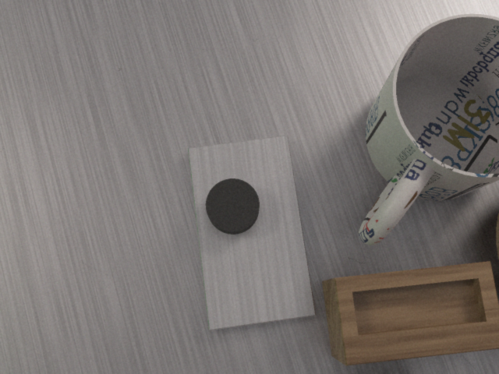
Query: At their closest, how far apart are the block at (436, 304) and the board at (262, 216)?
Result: about 6 millimetres
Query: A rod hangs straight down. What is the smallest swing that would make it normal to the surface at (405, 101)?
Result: about 0 degrees
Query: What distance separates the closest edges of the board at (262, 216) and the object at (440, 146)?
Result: about 29 millimetres
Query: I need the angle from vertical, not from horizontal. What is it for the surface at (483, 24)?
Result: about 1 degree
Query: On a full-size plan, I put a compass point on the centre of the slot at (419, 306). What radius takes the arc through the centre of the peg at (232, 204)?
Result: about 92 millimetres
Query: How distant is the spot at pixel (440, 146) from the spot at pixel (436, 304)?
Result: about 86 millimetres
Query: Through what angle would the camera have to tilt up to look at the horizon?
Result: about 78 degrees
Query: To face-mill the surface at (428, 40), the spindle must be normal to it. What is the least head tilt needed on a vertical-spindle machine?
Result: about 89 degrees
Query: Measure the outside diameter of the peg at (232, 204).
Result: about 26 millimetres
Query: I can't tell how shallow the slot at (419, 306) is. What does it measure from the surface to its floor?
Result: about 8 millimetres
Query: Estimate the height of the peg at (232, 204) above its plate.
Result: about 11 millimetres
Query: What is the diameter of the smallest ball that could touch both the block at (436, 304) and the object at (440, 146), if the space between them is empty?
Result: about 12 millimetres
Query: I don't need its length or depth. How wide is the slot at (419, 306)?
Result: about 18 millimetres
